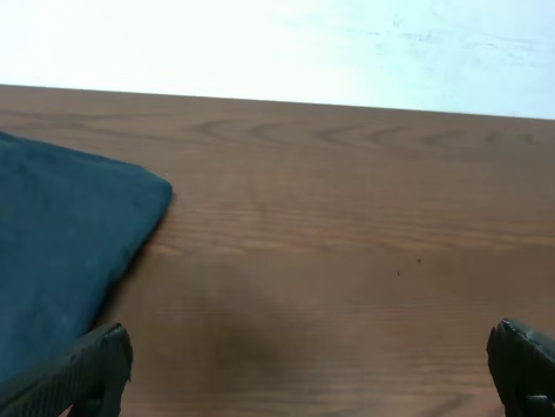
gap fingertips the navy cloth at 48,210 - 367 millimeters.
